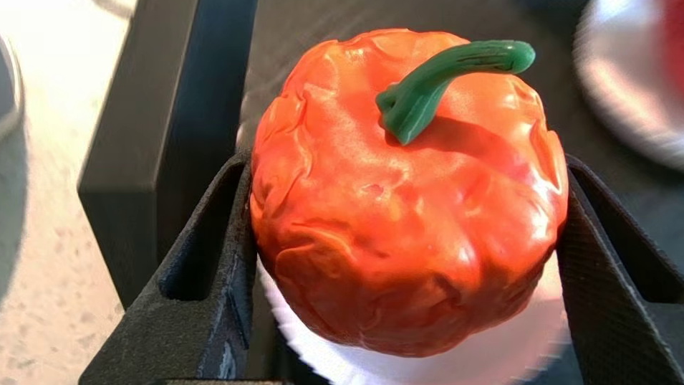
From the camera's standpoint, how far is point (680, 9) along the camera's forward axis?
0.150 m

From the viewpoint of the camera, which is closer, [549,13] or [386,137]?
[386,137]

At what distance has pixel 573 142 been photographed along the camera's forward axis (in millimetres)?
192

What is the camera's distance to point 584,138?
0.629 ft

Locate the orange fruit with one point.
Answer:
(407,198)

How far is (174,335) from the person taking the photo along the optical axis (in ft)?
0.244

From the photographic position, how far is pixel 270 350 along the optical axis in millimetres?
161

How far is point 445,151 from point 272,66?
16.4 centimetres

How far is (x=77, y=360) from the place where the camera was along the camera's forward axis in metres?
0.170

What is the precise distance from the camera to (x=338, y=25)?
239mm

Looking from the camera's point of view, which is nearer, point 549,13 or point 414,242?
point 414,242

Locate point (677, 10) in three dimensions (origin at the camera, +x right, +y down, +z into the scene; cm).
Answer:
(11.7, -6.3, 15.2)

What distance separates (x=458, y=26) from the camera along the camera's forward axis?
23.2cm

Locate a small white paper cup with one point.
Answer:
[429, 376]

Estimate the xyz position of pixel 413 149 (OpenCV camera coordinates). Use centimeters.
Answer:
(1.4, -0.8, 8.8)

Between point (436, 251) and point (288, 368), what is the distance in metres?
0.100

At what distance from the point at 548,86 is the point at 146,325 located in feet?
0.642

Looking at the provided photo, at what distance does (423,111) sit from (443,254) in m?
0.026

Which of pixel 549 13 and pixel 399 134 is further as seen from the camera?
pixel 549 13

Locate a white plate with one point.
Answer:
(629,96)
